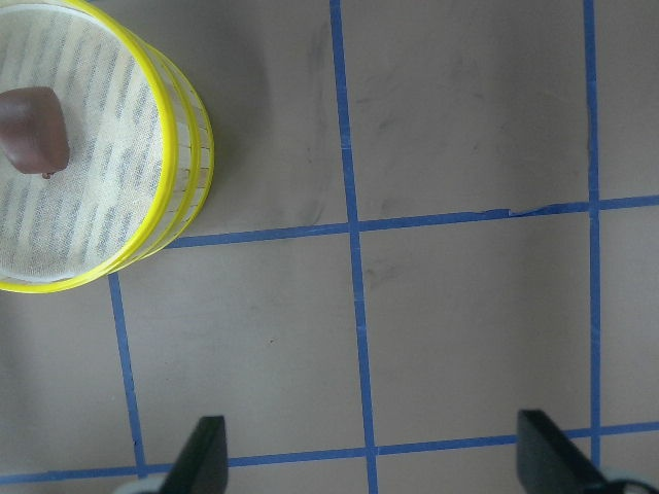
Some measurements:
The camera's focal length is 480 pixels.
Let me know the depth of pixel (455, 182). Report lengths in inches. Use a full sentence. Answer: The camera sees pixel (455, 182) at a depth of 18.3in.
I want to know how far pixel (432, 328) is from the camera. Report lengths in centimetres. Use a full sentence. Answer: The distance from the camera to pixel (432, 328) is 48.5cm.
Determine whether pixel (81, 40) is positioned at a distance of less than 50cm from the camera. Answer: Yes.
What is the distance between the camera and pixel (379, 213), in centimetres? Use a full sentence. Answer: The distance between the lens and pixel (379, 213) is 46.9cm.
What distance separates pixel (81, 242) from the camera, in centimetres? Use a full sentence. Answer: From where the picture was taken, pixel (81, 242) is about 38.1cm away.
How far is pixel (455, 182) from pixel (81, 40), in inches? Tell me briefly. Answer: Straight-line distance, pixel (455, 182) to pixel (81, 40): 13.4in.
